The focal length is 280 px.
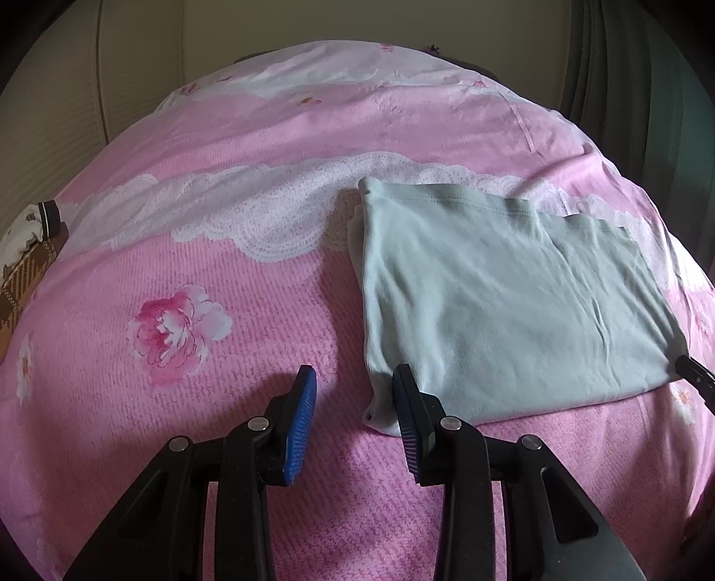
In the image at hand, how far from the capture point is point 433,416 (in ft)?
0.27

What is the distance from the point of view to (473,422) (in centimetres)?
11.1

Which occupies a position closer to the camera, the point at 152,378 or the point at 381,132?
the point at 152,378

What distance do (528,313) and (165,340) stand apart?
0.21 meters

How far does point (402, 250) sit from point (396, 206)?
43 millimetres

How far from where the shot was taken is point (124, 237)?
191 millimetres

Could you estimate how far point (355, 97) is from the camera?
336mm

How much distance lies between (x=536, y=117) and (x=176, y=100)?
95.7 centimetres

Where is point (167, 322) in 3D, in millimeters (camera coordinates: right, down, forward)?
(-111, 11, 137)

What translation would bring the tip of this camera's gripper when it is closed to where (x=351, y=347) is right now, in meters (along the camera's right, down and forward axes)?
(-0.001, -0.013, 0.005)

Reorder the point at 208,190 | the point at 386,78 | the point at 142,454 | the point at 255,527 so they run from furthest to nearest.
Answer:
the point at 386,78, the point at 208,190, the point at 142,454, the point at 255,527

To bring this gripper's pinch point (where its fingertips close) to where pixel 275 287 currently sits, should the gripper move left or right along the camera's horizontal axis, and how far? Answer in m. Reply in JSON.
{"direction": "left", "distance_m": 0.047}

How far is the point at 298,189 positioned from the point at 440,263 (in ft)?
0.43

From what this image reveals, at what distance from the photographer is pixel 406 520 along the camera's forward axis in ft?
0.27

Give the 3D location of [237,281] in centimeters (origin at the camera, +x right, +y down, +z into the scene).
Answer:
(-7.4, -1.4, 16.3)

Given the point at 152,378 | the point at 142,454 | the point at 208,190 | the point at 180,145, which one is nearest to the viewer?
the point at 142,454

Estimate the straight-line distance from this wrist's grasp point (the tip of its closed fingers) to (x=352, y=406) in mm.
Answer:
20

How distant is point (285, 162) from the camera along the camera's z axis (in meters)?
0.25

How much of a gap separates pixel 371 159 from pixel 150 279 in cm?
21.7

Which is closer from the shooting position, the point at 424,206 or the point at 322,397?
the point at 322,397

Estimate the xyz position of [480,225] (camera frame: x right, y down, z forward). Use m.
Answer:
(0.096, -0.059, 0.187)

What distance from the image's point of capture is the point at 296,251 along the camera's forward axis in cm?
18.3

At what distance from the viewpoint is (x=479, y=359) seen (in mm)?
125

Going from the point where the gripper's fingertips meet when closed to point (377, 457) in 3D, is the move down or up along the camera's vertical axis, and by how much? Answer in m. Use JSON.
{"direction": "down", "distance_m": 0.028}

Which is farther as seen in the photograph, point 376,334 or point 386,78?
point 386,78

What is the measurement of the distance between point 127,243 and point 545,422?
13.27 inches

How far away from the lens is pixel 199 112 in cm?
34.3
